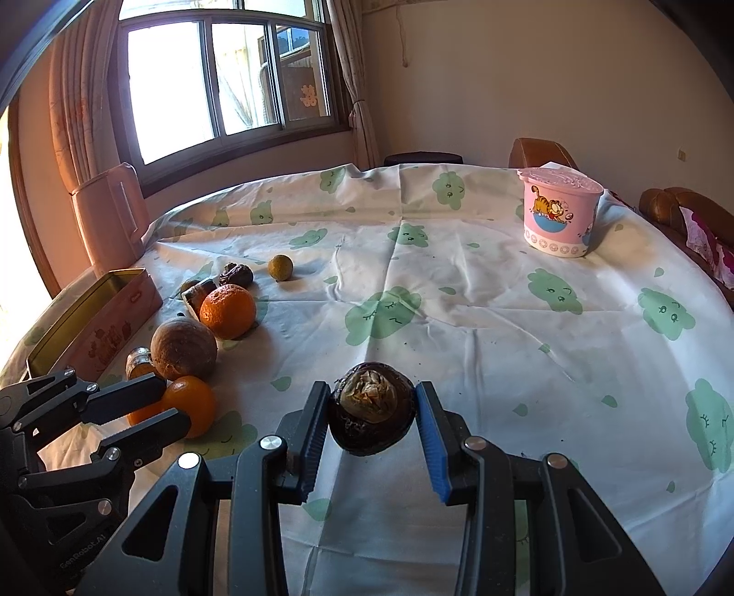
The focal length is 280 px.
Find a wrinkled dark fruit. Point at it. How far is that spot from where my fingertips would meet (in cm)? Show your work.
Where the fingertips would meet: pixel (372, 393), depth ~ 12.9 cm
Wrinkled dark fruit: pixel (370, 412), depth ~ 10.2 cm
Forward = object depth - fingertip depth = 10.2 - 12.9 = -2.7 cm
Right of the fingertips ~ -0.1 cm
Down from the fingertips ~ 0.0 cm
Straight-line distance = sqrt(forward**2 + right**2 + down**2) = sqrt((-2.7)**2 + (-0.1)**2 + 0.0**2) = 2.7 cm
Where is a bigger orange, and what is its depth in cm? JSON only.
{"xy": [228, 309], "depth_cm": 18.8}
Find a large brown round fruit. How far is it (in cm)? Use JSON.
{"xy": [182, 346], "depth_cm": 14.7}
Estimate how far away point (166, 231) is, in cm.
44.2
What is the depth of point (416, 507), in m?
0.10
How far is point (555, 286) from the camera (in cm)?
21.0
